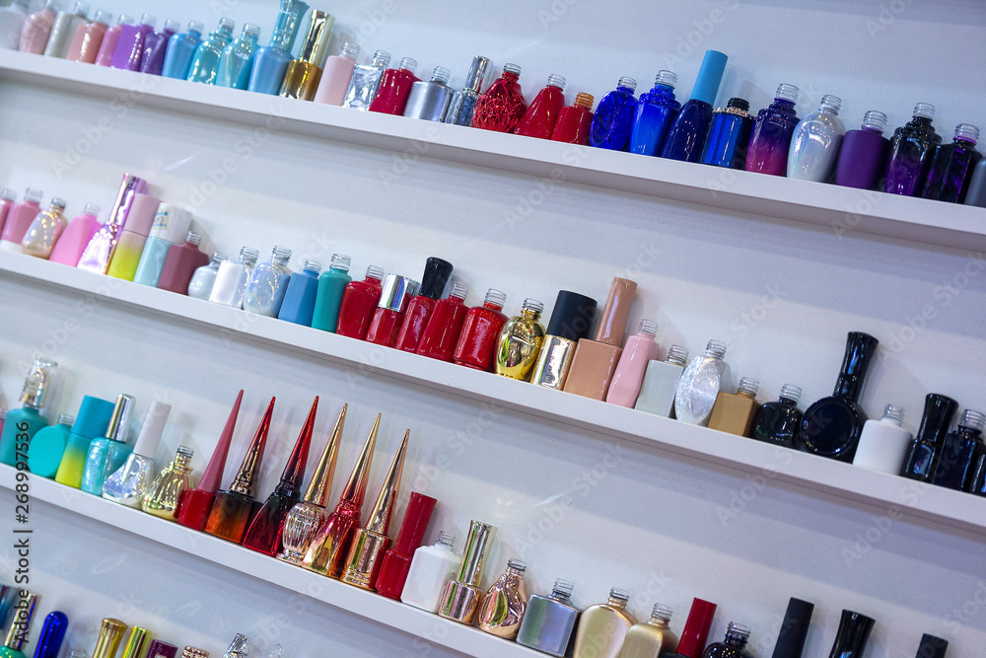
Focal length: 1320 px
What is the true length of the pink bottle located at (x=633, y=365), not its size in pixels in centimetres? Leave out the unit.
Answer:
6.6
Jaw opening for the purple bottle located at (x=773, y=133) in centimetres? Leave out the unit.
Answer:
2.8
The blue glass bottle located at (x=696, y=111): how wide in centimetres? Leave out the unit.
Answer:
2.4
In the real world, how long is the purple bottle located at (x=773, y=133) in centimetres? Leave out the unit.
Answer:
6.7
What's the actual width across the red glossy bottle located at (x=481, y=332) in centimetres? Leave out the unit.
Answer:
2.8
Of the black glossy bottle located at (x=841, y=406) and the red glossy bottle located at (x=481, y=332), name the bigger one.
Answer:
black glossy bottle
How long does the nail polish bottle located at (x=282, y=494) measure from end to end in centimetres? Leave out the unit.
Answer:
12.8
